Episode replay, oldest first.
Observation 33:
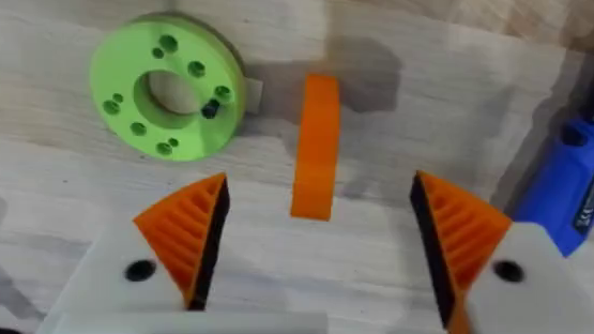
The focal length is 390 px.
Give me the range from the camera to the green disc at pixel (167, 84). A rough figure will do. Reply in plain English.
Roughly 10 in.
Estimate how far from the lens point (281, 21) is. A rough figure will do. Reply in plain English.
9 in from the camera.
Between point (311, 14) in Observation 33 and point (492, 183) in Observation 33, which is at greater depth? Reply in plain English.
Probably point (492, 183) in Observation 33.
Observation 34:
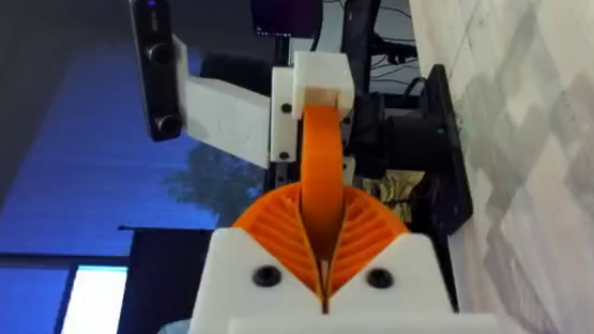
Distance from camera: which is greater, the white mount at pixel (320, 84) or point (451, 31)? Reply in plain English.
Point (451, 31) lies farther out.
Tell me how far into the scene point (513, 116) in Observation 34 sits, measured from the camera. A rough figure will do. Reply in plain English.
12 in, roughly.
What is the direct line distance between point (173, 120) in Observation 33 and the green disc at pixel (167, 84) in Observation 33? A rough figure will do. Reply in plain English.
Approximately 1 in.
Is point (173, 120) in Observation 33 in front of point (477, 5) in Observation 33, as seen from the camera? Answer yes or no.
No.
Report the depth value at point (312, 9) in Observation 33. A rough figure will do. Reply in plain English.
It's about 9 in away.
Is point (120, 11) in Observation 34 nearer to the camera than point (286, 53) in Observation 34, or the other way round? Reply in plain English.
Point (286, 53) in Observation 34, by the look of it.
